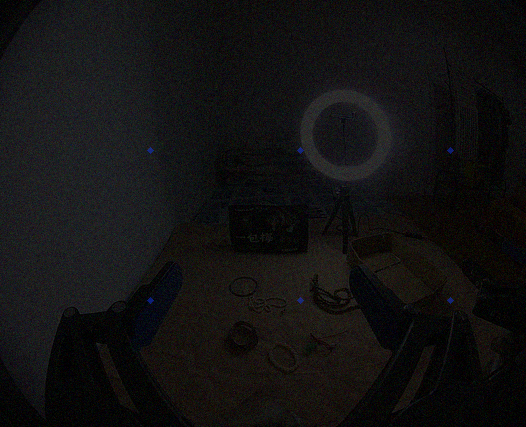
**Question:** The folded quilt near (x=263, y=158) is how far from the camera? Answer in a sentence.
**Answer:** From the viewpoint of this photo, the folded quilt near (x=263, y=158) is 1302 millimeters away.

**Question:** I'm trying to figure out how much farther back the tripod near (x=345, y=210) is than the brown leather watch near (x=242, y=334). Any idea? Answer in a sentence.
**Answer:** The tripod near (x=345, y=210) is farther from the camera than the brown leather watch near (x=242, y=334) by 240 millimeters.

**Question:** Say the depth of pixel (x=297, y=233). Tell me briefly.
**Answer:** The camera sees pixel (x=297, y=233) at a depth of 583 millimeters.

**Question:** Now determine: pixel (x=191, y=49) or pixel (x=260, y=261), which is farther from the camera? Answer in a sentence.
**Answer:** Checking pixel (x=191, y=49) against pixel (x=260, y=261), the farther from the camera turns out to be pixel (x=191, y=49).

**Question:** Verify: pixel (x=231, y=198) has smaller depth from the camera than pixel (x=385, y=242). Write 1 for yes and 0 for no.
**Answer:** 0

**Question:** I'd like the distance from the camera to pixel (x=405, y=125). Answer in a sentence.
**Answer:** In this image, the depth of pixel (x=405, y=125) is roughly 1568 millimeters.

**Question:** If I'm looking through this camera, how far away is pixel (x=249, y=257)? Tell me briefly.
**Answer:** The photo places pixel (x=249, y=257) at a depth of 593 millimeters.

